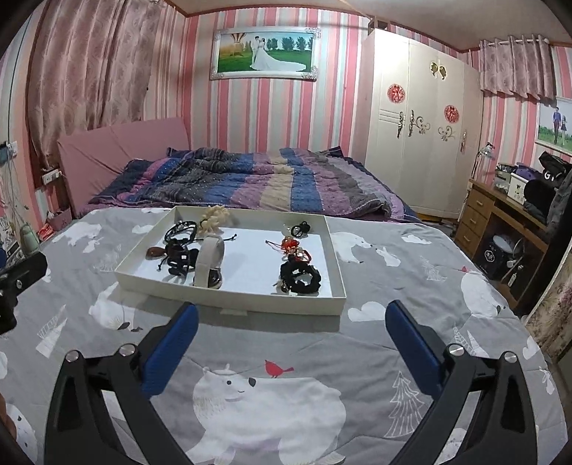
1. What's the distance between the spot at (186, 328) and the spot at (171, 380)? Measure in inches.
6.0 inches
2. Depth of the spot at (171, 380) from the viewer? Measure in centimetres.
17.5 centimetres
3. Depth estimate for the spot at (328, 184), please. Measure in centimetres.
146.6 centimetres
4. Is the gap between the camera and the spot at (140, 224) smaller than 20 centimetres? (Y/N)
N
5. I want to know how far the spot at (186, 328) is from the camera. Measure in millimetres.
92 millimetres
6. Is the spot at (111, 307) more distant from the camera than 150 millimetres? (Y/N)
Y
